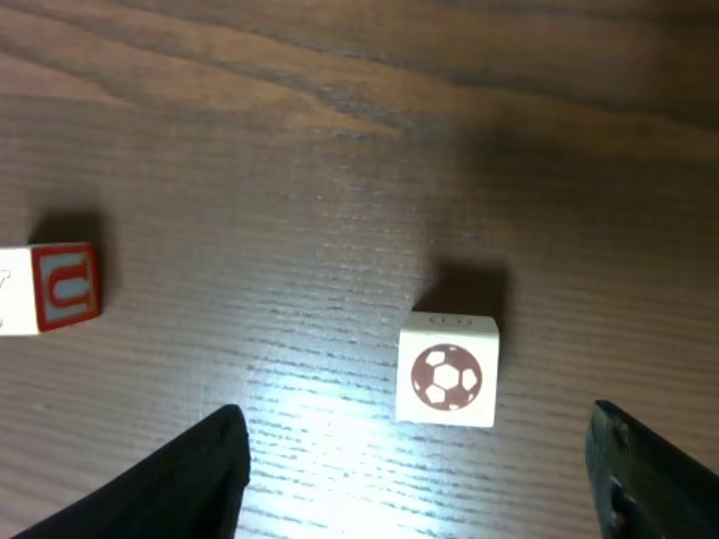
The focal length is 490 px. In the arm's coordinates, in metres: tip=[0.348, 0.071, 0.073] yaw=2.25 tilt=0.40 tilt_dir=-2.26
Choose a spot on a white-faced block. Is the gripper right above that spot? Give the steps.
White-faced block: at (447, 384)
Going straight down, the gripper lands at: (423, 377)
Offset right in the image: about 0.007 m
Offset up in the image: about -0.001 m
Image right, in the arm's axes = (cos(yaw), sin(yaw)) = (cos(2.25), sin(2.25)) = (-0.628, 0.778)
Image up, in the arm's axes = (-sin(yaw), cos(yaw)) = (-0.778, -0.628)
Move = offset right * image right + offset up * image up = 0.007 * (-0.628, 0.778) + (-0.001) * (-0.778, -0.628) = (-0.004, 0.006) m
Target = tip + move = (0.348, 0.071) + (-0.004, 0.006) = (0.344, 0.077) m
Distance to move = sqrt((-0.004)^2 + 0.006^2) = 0.007 m
Lined up (within 0.02 m)? 0.007 < 0.02, so yes
